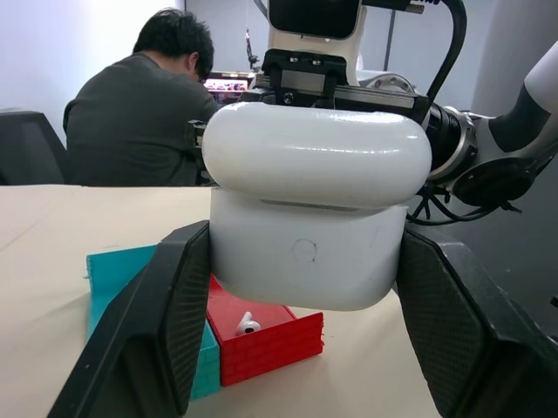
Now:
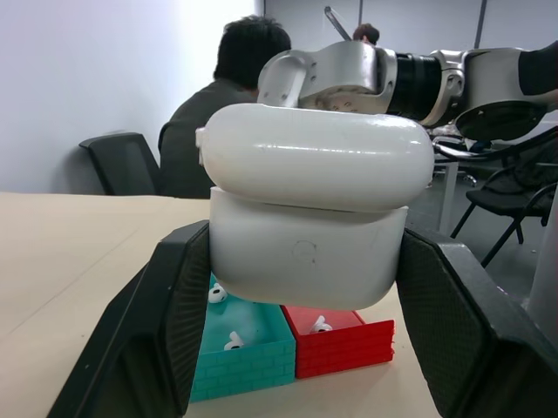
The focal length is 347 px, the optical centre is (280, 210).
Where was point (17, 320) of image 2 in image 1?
out of view
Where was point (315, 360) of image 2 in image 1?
[242, 364]
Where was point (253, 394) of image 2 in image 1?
hidden
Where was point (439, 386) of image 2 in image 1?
on the gripper
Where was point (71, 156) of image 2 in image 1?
out of view
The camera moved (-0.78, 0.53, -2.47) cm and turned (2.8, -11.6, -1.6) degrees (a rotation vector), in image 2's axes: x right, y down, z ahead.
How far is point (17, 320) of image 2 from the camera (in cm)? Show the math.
In image 1: out of view, so can't triangulate
Estimated depth ≈ 33.7 cm
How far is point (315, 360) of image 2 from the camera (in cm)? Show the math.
In image 1: (242, 364)
Lens distortion: small
Corrected for the turn = (242, 364) rotated by (-2.8, 11.6, 1.6) degrees = (308, 384)
Disparity in y = 384 - 360 = 24 px
Pixels from centre = 384 - 210 = 174 px
Depth = (focal length * move down - pixels from centre * move ahead) / disparity = (347 * 0.53 - 174 * (-2.47)) / 24 = (183.91 - (-429.78)) / 24 = 613.69 / 24 = 25.6 cm
